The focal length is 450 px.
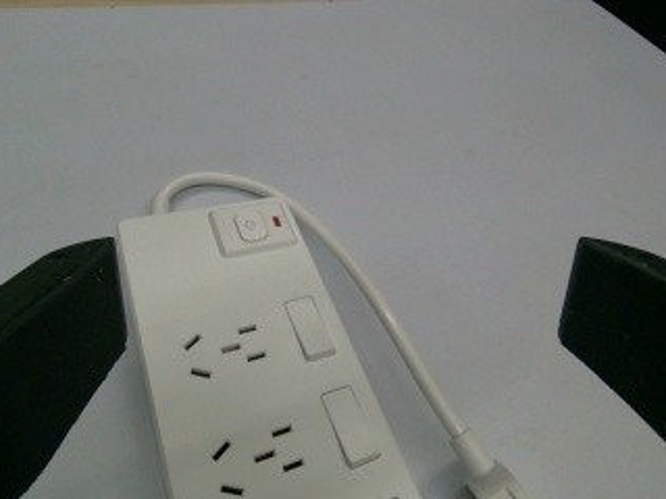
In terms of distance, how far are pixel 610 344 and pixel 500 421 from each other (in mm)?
157

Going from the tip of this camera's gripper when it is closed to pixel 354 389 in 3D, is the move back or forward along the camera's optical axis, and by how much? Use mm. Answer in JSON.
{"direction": "forward", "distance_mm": 74}

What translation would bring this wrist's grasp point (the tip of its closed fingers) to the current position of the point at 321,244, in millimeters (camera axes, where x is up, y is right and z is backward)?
(9, -12, -143)

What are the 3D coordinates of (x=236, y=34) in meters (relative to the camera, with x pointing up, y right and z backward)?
(0.174, -0.078, -0.358)

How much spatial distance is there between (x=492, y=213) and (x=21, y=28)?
348mm

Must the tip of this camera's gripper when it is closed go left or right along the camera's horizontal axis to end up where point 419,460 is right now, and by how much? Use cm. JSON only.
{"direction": "right", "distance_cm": 3.3}

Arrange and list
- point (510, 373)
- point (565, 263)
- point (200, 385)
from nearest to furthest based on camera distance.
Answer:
point (200, 385)
point (510, 373)
point (565, 263)

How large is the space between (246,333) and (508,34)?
0.445 m

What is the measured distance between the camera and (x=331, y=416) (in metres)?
0.176

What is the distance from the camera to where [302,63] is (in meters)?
0.355

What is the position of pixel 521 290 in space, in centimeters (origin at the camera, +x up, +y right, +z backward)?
(-2.4, 11.2, -27.5)

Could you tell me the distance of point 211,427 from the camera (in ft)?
0.538

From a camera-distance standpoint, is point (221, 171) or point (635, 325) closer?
point (635, 325)

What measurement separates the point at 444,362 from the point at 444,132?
18.9cm

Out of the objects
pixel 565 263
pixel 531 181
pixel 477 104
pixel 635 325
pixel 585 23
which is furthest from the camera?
pixel 585 23

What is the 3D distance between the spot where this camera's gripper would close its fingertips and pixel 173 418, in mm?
98

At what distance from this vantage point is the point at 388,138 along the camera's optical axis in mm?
327

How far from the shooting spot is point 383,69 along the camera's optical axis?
1.246 feet

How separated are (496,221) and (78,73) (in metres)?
0.294

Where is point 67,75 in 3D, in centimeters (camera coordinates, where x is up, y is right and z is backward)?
(11.4, -17.3, -28.3)

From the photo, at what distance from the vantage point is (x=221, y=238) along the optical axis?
21.0 cm

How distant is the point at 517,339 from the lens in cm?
25.4

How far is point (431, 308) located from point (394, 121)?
0.158m

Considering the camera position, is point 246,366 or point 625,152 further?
point 625,152

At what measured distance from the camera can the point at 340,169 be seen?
296 millimetres

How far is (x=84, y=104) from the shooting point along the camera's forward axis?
273mm

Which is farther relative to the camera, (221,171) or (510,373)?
(221,171)
